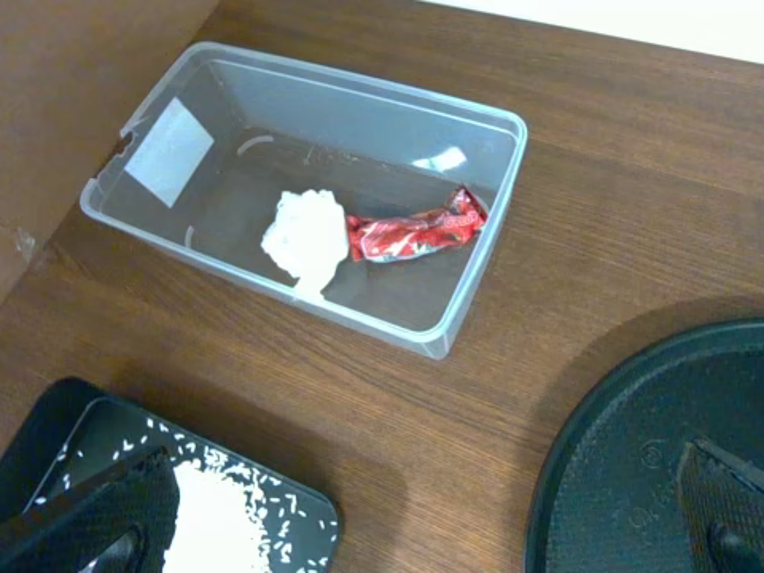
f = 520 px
<question>I'm aiming for the red wrapper: left or right from here?</question>
<answer>left</answer>
<question>gripper to the white tissue: go left or go right?</question>
<answer>left</answer>
<question>Distance the end effector must still advance to come level with the white tissue? In cm, please. No need to be exact. Say it as you would aloud.</question>
<answer>thirty-four centimetres</answer>
